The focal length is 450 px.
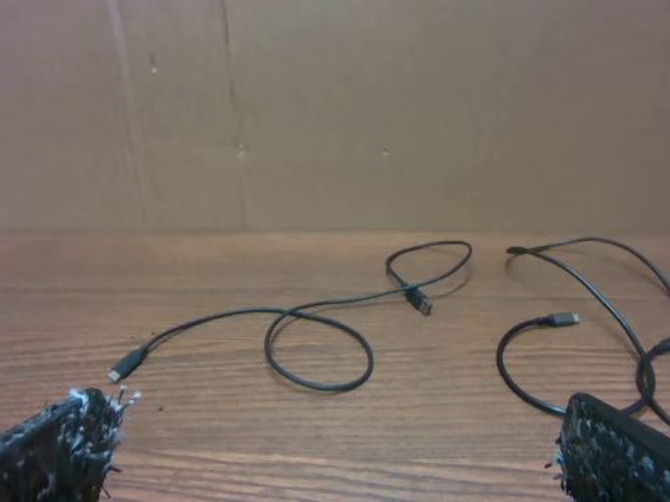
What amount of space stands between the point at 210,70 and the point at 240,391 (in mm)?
403

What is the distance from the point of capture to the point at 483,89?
21.54 inches

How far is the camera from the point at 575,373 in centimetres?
36.4

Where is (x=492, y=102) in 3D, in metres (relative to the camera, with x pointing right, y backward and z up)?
(0.194, -0.553, 0.183)

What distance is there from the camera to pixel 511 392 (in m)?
0.348

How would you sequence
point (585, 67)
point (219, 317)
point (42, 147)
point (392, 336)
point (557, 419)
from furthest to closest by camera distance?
1. point (42, 147)
2. point (585, 67)
3. point (219, 317)
4. point (392, 336)
5. point (557, 419)

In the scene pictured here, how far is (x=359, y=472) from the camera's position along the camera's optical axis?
0.954 feet

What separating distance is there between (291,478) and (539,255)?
384 mm

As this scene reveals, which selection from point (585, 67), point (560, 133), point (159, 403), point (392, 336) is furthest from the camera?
point (560, 133)

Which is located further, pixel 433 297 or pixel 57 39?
pixel 57 39

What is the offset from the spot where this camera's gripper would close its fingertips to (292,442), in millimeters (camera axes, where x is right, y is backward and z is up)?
(-31, -219, -98)

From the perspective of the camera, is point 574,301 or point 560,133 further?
point 560,133

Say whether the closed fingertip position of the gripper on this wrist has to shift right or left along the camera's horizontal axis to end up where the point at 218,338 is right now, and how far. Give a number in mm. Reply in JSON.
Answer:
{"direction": "left", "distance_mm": 110}

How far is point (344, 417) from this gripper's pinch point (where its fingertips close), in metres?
0.253

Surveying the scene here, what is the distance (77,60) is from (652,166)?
746 millimetres

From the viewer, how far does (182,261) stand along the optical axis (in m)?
0.573

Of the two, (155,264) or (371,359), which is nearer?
(371,359)

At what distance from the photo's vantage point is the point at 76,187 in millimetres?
647

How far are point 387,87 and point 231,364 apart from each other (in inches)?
14.77

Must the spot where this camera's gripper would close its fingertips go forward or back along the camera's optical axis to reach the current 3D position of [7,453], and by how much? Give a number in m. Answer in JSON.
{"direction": "back", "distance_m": 0.029}

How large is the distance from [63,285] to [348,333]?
0.344 m

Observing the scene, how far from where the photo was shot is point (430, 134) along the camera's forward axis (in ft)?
1.888

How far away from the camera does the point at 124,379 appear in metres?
0.377

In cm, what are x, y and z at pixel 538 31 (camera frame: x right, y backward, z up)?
(23.5, -51.5, 25.4)

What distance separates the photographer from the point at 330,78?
55.8cm

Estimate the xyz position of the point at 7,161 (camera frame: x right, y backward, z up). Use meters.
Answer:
(-0.460, -0.640, 0.127)

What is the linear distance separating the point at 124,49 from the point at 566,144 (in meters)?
0.567
